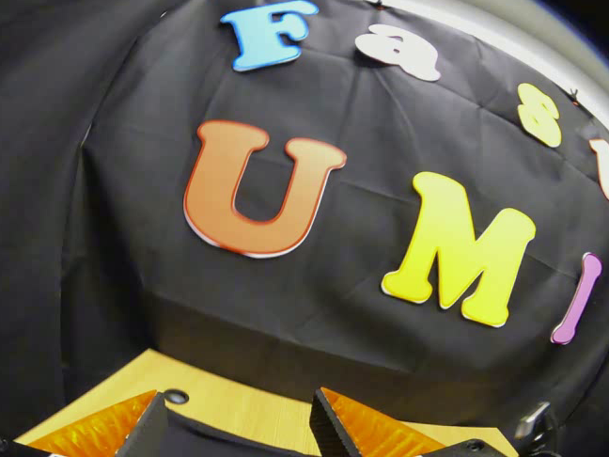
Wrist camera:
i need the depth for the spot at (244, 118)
57.9 cm
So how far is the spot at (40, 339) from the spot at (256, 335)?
52.8 cm
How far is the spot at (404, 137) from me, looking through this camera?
57.8 cm
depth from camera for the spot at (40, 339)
45.1 cm
